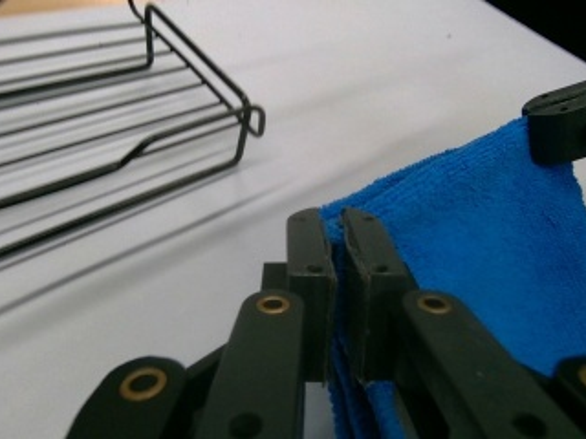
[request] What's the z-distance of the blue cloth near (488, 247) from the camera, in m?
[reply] 0.165
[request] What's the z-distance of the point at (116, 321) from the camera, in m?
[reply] 0.164
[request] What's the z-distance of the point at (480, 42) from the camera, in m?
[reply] 0.426
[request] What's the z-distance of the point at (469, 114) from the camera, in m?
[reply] 0.327
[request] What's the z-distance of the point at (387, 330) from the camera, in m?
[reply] 0.077
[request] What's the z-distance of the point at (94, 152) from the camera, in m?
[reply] 0.216
